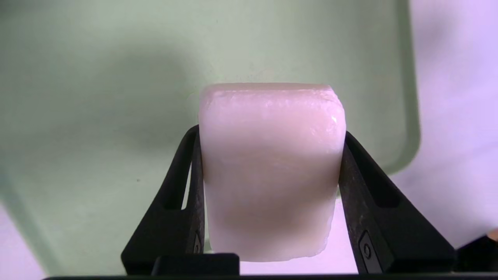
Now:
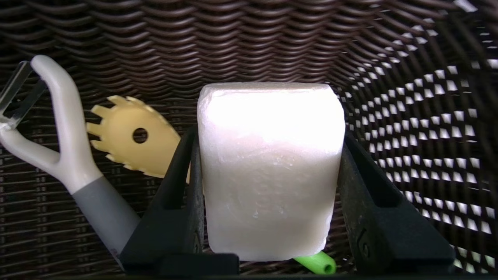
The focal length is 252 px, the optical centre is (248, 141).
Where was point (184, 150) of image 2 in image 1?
on the gripper
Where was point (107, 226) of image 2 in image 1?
out of view
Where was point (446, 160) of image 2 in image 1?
out of view
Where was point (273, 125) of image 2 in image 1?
moved
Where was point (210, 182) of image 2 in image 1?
moved
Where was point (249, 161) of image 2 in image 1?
moved
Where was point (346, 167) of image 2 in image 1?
on the gripper
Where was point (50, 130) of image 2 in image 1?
out of view
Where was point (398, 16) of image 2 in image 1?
out of view
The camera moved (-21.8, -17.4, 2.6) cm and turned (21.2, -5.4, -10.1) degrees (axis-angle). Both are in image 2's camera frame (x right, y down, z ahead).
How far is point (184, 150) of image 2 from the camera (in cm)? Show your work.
Match in image 1: it moves with the camera, so can't triangulate
Depth ≈ 11.3 cm
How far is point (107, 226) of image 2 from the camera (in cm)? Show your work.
Match in image 1: out of view, so can't triangulate
Depth ≈ 12.2 cm
